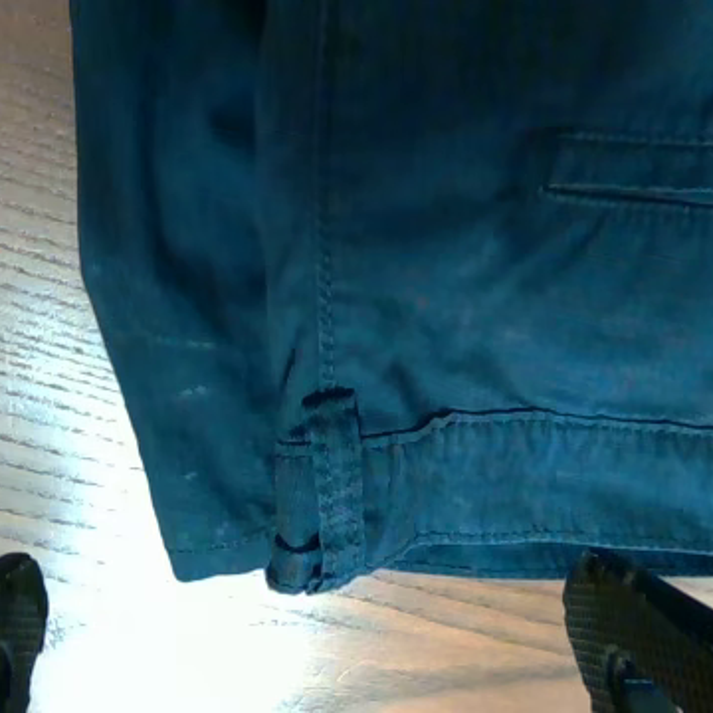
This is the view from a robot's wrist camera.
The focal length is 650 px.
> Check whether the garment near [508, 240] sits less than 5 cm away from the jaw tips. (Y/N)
N
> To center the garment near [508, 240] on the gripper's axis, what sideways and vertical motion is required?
4.7 cm to the right; 3.1 cm up
